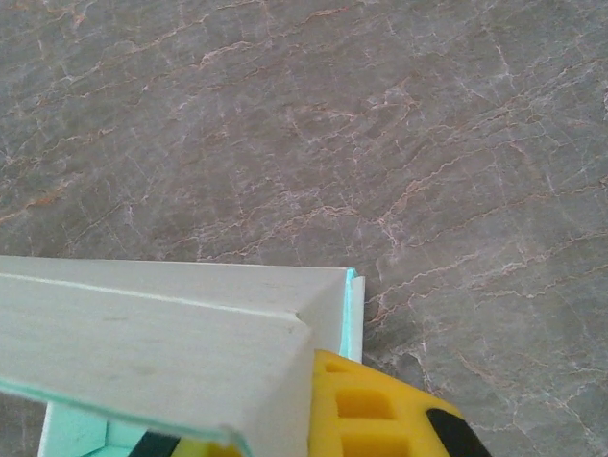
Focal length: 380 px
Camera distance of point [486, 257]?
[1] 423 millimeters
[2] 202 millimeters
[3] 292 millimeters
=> [2] 202 millimeters
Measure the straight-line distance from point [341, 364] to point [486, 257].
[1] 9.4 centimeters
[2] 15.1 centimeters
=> [2] 15.1 centimeters
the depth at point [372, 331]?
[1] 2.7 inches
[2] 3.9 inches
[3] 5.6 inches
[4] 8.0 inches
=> [4] 8.0 inches
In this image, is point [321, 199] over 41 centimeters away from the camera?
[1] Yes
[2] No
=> [2] No
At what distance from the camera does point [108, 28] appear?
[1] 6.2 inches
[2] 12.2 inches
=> [2] 12.2 inches
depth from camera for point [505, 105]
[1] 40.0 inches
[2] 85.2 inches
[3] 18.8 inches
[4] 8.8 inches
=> [4] 8.8 inches
